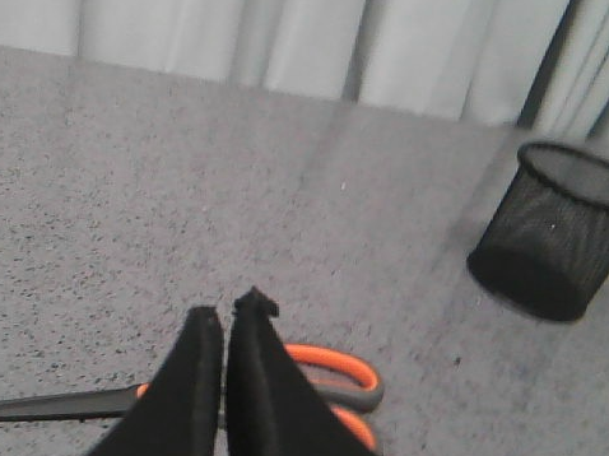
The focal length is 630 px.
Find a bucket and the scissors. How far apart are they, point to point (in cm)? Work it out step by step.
Bucket: pixel (562, 229), depth ≈ 39.4 cm
Scissors: pixel (64, 406), depth ≈ 27.7 cm
Difference across the image ≈ 28.7 cm
Depth difference = 39.4 - 27.7 = 11.7 cm
Distance = √(difference across the image² + depth difference²) = √(28.7² + 11.7²) = 31.0 cm
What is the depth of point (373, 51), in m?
0.686
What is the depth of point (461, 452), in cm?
31.2
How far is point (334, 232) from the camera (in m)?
0.462
